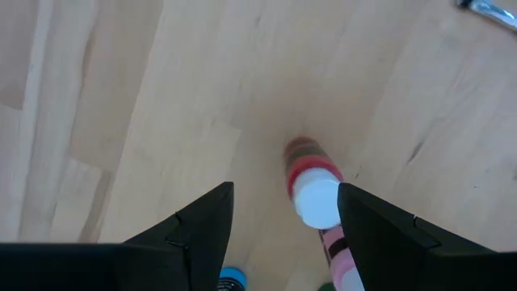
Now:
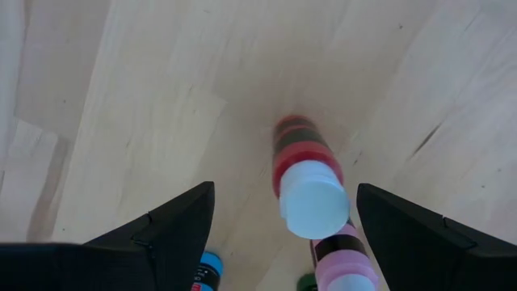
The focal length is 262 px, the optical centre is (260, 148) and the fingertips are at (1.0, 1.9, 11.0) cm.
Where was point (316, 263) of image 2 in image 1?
[330, 263]
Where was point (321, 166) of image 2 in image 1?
[324, 172]
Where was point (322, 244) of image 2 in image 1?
[335, 246]
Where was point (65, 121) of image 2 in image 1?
[108, 157]
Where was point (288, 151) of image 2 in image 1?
[297, 163]
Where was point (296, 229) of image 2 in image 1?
[310, 222]
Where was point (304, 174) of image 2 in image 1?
[311, 178]
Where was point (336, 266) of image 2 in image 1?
[344, 261]
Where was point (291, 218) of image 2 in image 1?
[305, 214]
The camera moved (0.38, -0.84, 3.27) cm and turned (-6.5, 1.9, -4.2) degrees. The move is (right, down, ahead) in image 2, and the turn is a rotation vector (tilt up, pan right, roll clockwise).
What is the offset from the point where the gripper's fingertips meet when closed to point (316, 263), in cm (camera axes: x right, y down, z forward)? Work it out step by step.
In image 1: (330, 263)
Lens distortion: small
With the camera's turn undone = (330, 263) rotated by (6.5, -1.9, 4.2) degrees = (311, 233)
Shift in y = 233 - 263 = -30 px
Pixels from centre = 233 - 148 = 85 px
Depth = (focal length · move down - pixels from centre · move ahead) / shift = (262 · (-0.84) - 85 · 3.27) / (-30) = (-220.08 - 277.95) / (-30) = -498.03 / (-30) = 16.6 cm
Right of the camera = (x - centre x) · depth / focal length = (316 - 260) · 16.6 / 262 = 3.5 cm
Down from the camera = (y - centre y) · depth / focal length = (263 - 148) · 16.6 / 262 = 7.3 cm
Offset = (right, down, depth) - fingertips = (3.5, 7.3, 16.6) - (1.0, 1.9, 11.0) = (2.5, 5.4, 5.6) cm
Between the fingers? no
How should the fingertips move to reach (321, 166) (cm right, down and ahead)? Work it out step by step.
In image 1: (324, 172)
Lens distortion: small
With the camera's turn undone = (324, 172) rotated by (6.5, -1.9, 4.2) degrees = (314, 146)
Shift in y = 146 - 166 = -20 px
Pixels from centre = 146 - 148 = -2 px
Depth = (focal length · move down - pixels from centre · move ahead) / shift = (262 · (-0.84) - (-2) · 3.27) / (-20) = (-220.08 - (-6.54)) / (-20) = -213.54 / (-20) = 10.7 cm
Right of the camera = (x - centre x) · depth / focal length = (321 - 260) · 10.7 / 262 = 2.5 cm
Down from the camera = (y - centre y) · depth / focal length = (166 - 148) · 10.7 / 262 = 0.7 cm
Offset = (right, down, depth) - fingertips = (2.5, 0.7, 10.7) - (1.0, 1.9, 11.0) = (1.5, -1.2, -0.3) cm
Between the fingers? maybe
